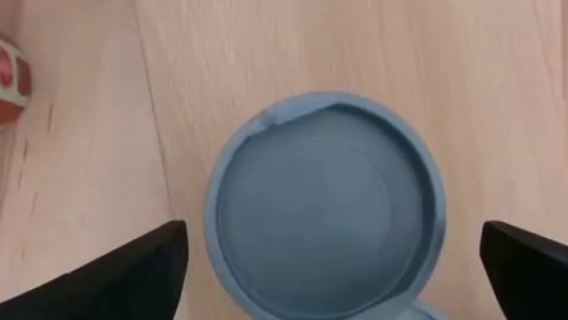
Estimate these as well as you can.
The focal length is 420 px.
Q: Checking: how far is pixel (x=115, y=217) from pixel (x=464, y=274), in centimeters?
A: 18.5 centimeters
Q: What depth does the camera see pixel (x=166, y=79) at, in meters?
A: Estimated at 0.193 meters.
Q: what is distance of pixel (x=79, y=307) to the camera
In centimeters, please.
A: The depth is 6.4 centimeters.
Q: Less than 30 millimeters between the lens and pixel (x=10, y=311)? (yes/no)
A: no
